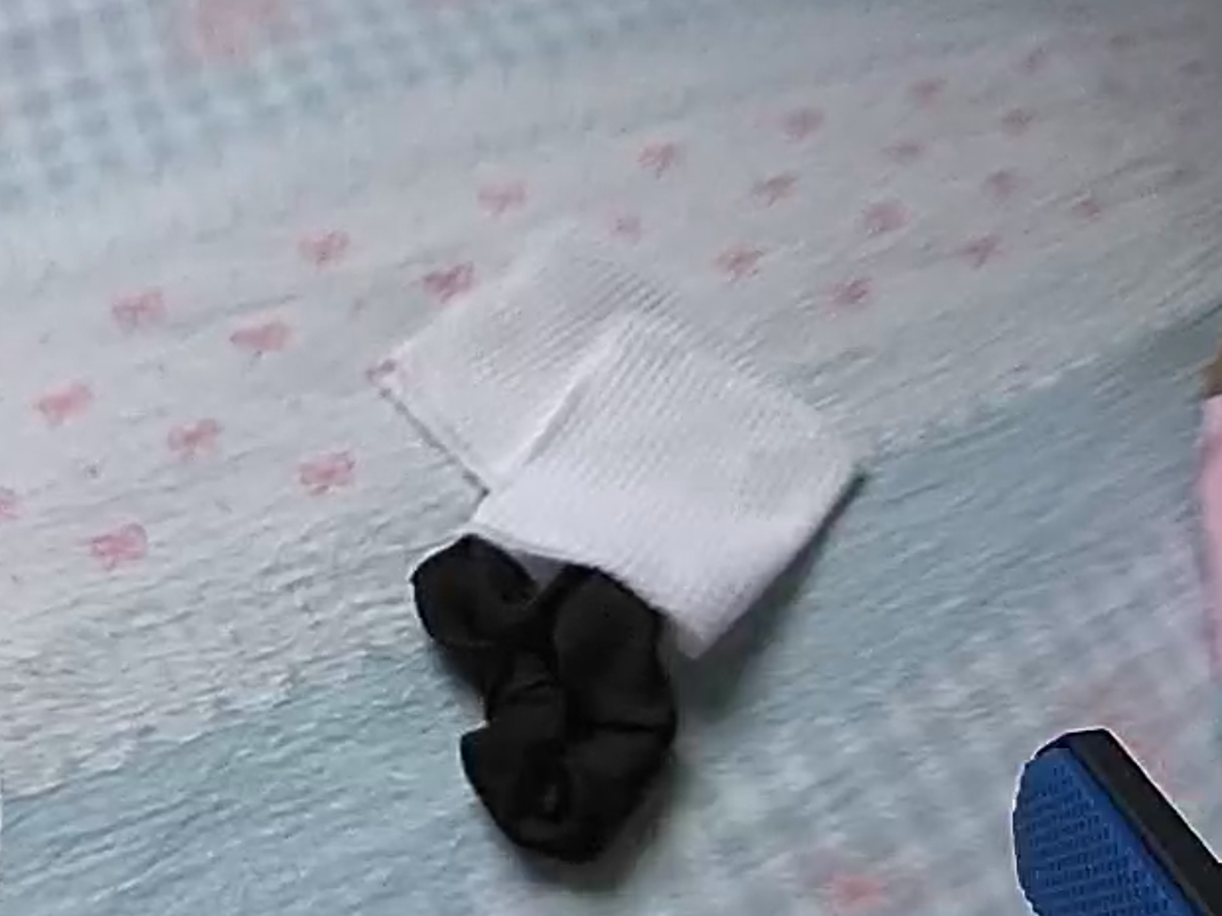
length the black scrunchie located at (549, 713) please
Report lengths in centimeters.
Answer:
I'd put the black scrunchie located at (549, 713) at 7.5 centimeters.
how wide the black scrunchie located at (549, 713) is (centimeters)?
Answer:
About 4.9 centimeters, judging by the image.
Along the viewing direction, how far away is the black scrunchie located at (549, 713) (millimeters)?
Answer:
Approximately 290 millimeters.
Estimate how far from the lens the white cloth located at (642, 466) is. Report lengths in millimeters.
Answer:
I'd estimate 347 millimeters.
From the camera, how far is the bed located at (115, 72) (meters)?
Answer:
Close to 0.403 meters.
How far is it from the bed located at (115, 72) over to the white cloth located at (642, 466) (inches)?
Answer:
Straight line: 9.0 inches.
